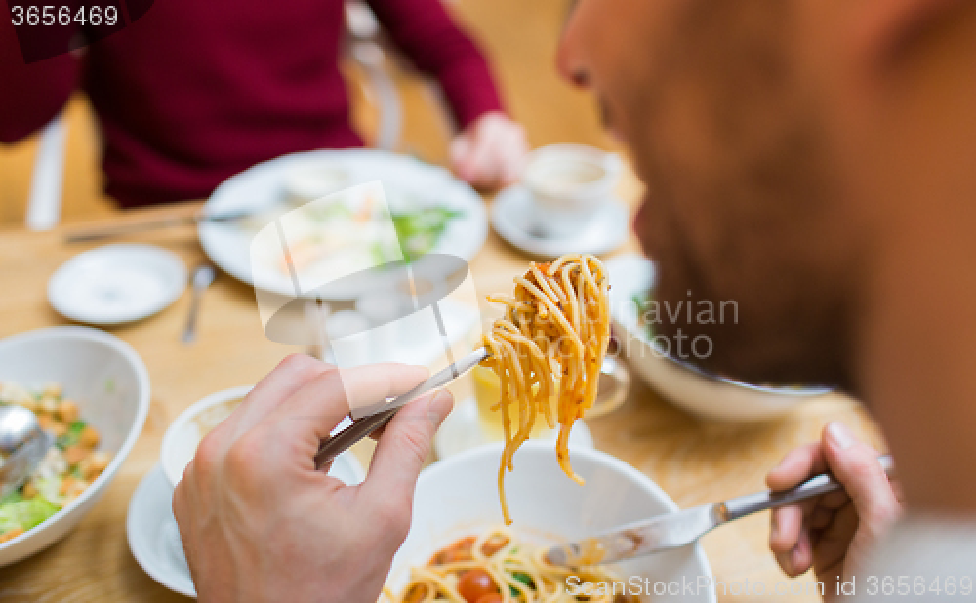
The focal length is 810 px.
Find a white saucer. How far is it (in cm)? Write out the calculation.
Location: (164, 529)
Opposite edges: (129, 545), (358, 461)
Apparent span = sqrt((358 - 129)^2 + (545 - 461)^2) = 244 px
Physical span ≈ 14.5 cm
Distance = focal length * physical span / apparent span = 810 * 14.5 / 244 = 48.1 cm
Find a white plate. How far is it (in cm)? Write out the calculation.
Location: (360, 170)
Opposite edges: (200, 225), (475, 192)
Apparent span = sqrt((475 - 200)^2 + (225 - 192)^2) = 277 px
Physical span ≈ 27.6 cm
Distance = focal length * physical span / apparent span = 810 * 27.6 / 277 = 80.7 cm
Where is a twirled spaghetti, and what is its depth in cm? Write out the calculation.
Location: (549, 352)
Opposite edges: (510, 522), (572, 254)
Apparent span = sqrt((572 - 510)^2 + (522 - 254)^2) = 275 px
Physical span ≈ 14.0 cm
Distance = focal length * physical span / apparent span = 810 * 14.0 / 275 = 41.2 cm
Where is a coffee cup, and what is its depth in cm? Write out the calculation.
Location: (569, 186)
Opposite edges: (528, 229), (604, 151)
Apparent span = sqrt((604 - 528)^2 + (229 - 151)^2) = 109 px
Physical span ≈ 10.4 cm
Distance = focal length * physical span / apparent span = 810 * 10.4 / 109 = 77.3 cm
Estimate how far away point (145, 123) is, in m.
0.843
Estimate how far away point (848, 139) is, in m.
0.240
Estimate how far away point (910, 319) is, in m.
0.243
